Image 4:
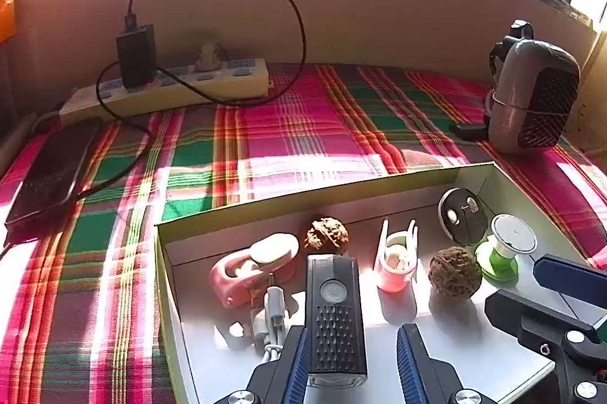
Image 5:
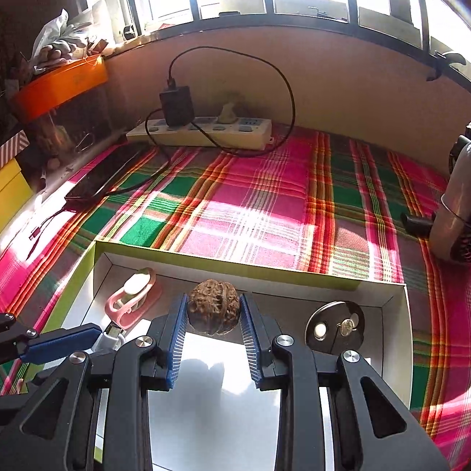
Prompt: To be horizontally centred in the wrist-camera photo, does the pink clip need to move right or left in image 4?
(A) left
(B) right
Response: A

